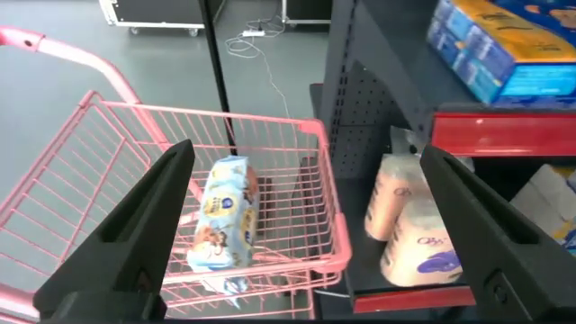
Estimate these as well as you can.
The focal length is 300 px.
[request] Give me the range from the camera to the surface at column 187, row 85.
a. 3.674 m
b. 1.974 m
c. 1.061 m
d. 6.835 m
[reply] b. 1.974 m
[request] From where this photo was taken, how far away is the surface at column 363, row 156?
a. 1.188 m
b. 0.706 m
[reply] b. 0.706 m
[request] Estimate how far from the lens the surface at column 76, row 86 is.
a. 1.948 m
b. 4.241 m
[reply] a. 1.948 m
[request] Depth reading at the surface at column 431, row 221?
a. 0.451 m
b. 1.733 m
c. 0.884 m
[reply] a. 0.451 m
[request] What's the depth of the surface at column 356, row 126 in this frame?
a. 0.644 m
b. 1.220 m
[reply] a. 0.644 m
